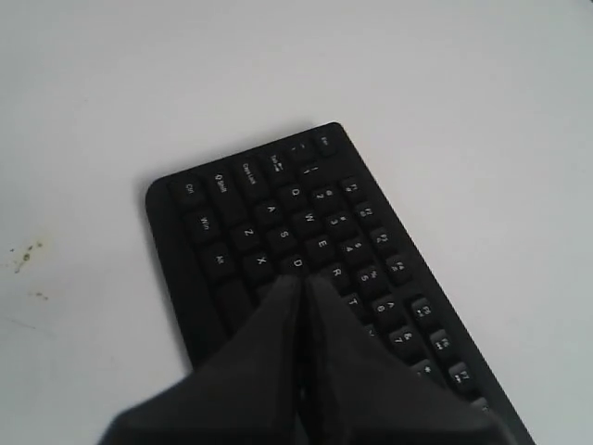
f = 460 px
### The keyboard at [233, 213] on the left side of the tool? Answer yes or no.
Yes.

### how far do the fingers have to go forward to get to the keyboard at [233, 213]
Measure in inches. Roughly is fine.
6 inches.

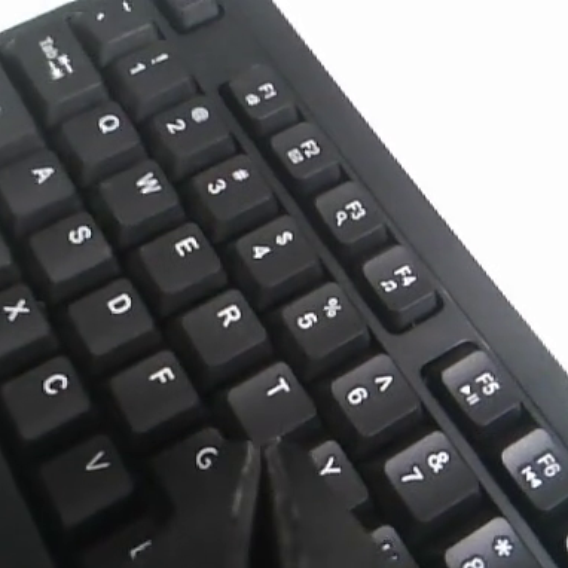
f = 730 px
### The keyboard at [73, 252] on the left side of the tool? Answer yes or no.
Yes.

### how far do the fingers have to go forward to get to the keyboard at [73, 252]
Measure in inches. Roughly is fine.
2 inches.

